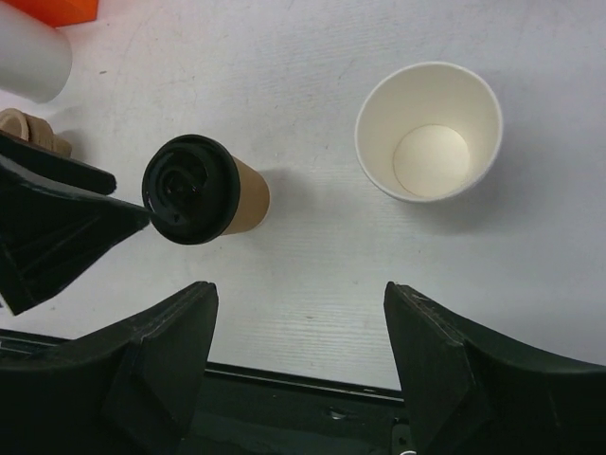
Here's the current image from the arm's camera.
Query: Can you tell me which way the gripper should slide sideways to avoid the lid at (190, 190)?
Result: Right.
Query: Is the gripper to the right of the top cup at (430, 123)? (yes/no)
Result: No.
